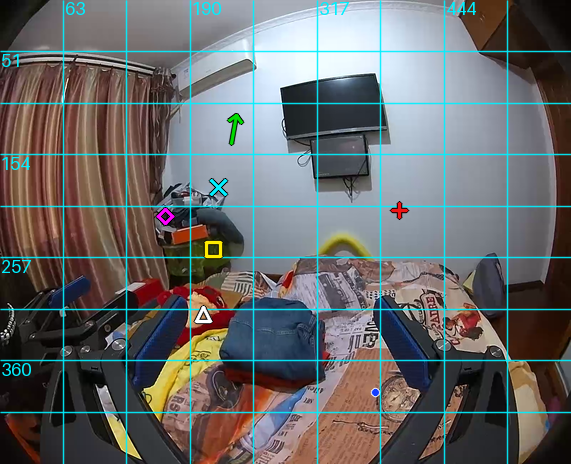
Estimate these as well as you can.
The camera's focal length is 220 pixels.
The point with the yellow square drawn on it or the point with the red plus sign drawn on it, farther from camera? point with the yellow square drawn on it
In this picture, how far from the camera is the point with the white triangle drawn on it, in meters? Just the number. 0.69
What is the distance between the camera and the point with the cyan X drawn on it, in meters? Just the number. 1.90
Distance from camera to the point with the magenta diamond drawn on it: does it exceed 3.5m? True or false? False
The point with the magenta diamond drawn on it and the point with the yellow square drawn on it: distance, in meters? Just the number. 0.56
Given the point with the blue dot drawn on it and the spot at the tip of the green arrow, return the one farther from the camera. spot at the tip of the green arrow
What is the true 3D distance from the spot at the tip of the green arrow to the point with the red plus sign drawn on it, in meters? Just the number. 1.49
